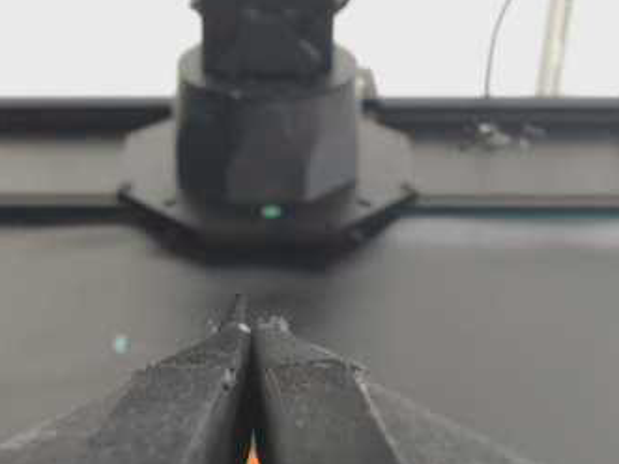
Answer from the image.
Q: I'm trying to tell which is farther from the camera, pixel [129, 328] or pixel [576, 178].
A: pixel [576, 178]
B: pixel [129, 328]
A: A: pixel [576, 178]
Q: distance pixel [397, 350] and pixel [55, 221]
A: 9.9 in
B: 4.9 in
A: A: 9.9 in
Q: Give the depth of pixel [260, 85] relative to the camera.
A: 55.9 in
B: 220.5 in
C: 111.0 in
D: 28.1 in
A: D: 28.1 in
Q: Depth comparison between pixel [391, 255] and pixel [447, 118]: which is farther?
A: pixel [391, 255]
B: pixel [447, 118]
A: B: pixel [447, 118]
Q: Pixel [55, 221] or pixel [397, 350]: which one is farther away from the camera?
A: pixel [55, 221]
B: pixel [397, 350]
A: A: pixel [55, 221]
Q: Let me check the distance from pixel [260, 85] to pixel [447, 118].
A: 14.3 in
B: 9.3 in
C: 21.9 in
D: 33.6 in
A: B: 9.3 in
